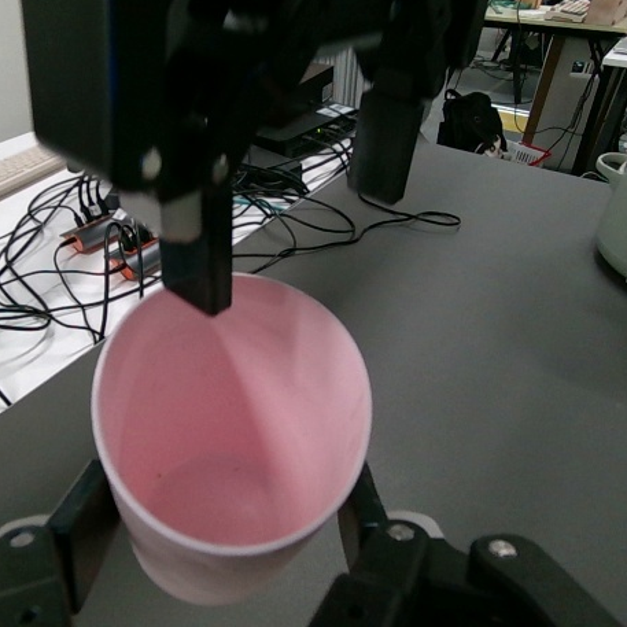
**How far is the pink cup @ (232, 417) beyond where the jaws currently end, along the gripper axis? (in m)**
roughly 0.021m

